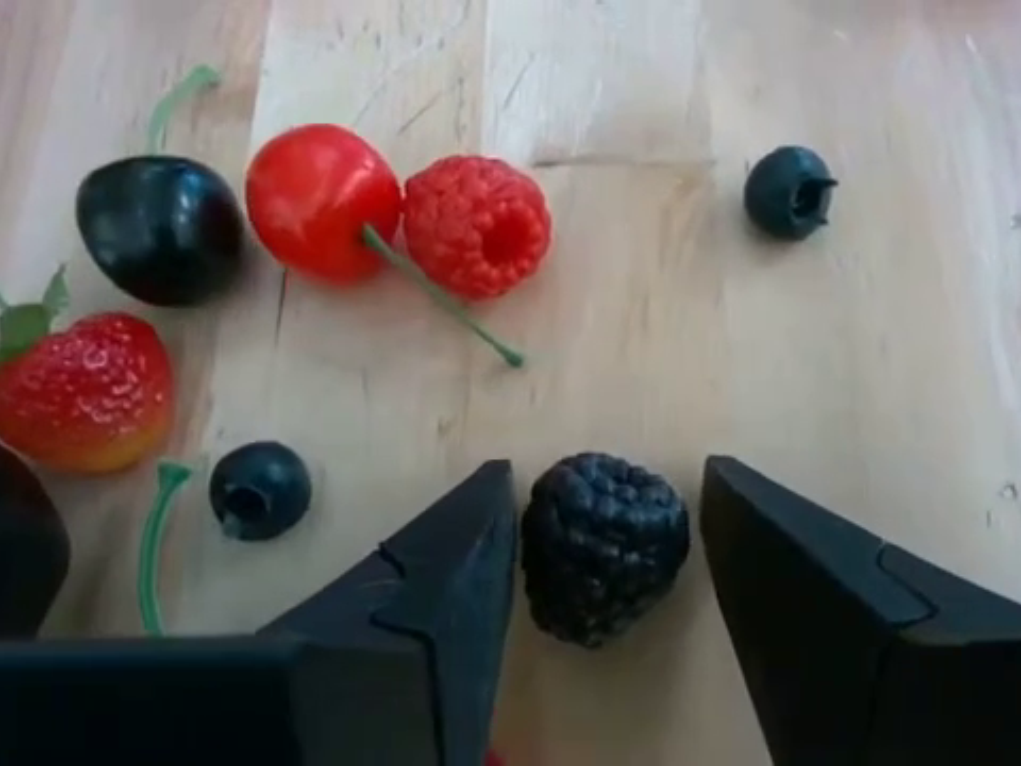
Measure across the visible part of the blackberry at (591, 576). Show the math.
Real size ≈ 2.6 cm
Edge pixels: (570, 641), (629, 463)
Apparent size = sqrt((629 - 570)^2 + (641 - 463)^2) = 188 px
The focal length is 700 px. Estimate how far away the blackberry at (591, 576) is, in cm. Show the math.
Distance from the camera = focal length * real size / apparent size = 700 * 2.6 / 188 = 9.7 cm
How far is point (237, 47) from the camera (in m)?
0.14
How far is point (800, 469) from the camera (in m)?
0.11
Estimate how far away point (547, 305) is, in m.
0.12
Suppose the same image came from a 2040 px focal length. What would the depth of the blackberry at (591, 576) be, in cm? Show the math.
Distance from the camera = focal length * real size / apparent size = 2040 * 2.6 / 188 = 28.2 cm
